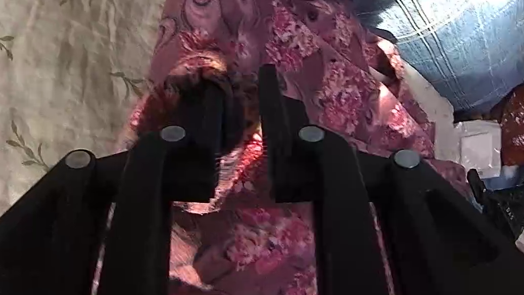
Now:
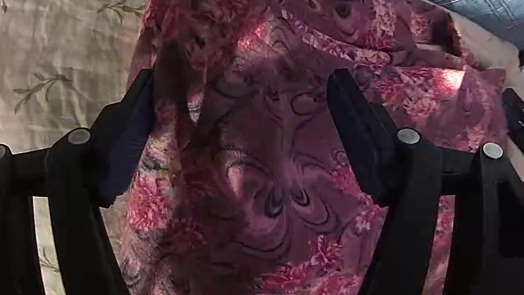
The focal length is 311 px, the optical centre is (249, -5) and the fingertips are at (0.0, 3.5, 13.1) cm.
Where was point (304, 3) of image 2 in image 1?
out of view
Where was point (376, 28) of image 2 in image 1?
[335, 36]
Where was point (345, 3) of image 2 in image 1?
[314, 9]
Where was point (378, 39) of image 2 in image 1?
[336, 46]
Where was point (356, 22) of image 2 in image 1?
[320, 26]
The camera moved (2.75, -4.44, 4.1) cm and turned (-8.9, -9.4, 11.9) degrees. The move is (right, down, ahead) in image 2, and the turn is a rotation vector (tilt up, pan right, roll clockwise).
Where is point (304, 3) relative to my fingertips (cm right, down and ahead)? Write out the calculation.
Match in image 1: out of view, so can't triangulate
Depth: about 16.3 cm
Right of the camera = (x - centre x) * depth / focal length = (304 - 249) * 16.3 / 311 = 2.9 cm
Down from the camera = (y - centre y) * depth / focal length = (3 - (-5)) * 16.3 / 311 = 0.4 cm
From the fingertips = (right, down, depth) - fingertips = (2.9, 0.4, 16.3) - (0.0, 3.5, 13.1) = (2.9, -3.1, 3.2) cm
If I closed now, would that point be between the fingertips? no
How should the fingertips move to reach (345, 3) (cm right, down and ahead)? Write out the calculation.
Match in image 1: (314, 9)
Lens distortion: small
Corrected for the turn = (314, 9) rotated by (8.9, 9.4, -11.9) degrees = (367, -60)
Disparity in y = -60 - 3 = -63 px
Pixels from centre = -60 - (-5) = -55 px
Depth = (focal length * move down - pixels from centre * move ahead) / disparity = (311 * (-4.44) - (-55) * 4.1) / (-63) = (-1380.84 - (-225.5)) / (-63) = -1155.34 / (-63) = 18.3 cm
Right of the camera: about 5.9 cm
Down from the camera: about 0.5 cm
From the fingertips = (right, down, depth) - fingertips = (5.9, 0.5, 18.3) - (0.0, 3.5, 13.1) = (5.9, -3.0, 5.2) cm
If I closed now, would that point be between the fingertips? no
